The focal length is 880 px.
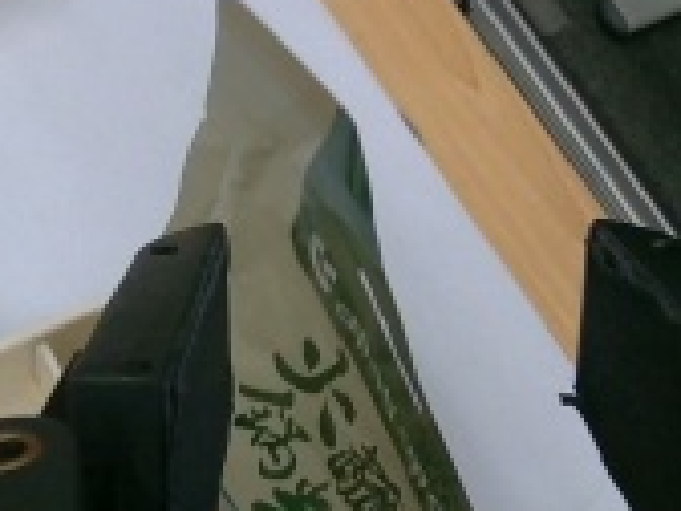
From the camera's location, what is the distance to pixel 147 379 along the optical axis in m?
0.072

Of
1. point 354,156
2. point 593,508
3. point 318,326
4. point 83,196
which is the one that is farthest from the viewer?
point 593,508

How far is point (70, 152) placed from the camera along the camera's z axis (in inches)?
11.91

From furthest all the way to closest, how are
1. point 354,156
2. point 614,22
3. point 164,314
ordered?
1. point 614,22
2. point 354,156
3. point 164,314

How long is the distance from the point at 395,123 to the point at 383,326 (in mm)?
214

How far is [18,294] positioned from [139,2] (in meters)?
0.125

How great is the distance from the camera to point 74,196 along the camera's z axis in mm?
297

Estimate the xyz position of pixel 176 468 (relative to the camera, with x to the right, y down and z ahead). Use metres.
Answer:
(-0.014, 0.018, 0.074)

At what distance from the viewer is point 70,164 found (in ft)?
0.987

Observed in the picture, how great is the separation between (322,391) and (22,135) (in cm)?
17.0

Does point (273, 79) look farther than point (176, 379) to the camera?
Yes

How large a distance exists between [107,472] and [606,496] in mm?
288

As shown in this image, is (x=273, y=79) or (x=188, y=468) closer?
(x=188, y=468)

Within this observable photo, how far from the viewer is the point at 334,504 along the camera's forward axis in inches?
7.50

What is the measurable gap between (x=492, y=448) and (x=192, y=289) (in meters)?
0.247

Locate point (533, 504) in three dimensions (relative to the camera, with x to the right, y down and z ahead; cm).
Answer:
(6.8, 8.8, 31.4)

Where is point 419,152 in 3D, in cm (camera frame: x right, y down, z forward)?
(3.1, -4.1, 35.2)

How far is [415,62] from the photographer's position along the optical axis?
383mm

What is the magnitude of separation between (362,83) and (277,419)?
188 mm

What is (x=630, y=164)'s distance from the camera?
1327 mm

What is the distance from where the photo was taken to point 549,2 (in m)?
1.397

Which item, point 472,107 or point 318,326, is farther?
point 472,107

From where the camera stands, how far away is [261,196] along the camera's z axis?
0.568 feet
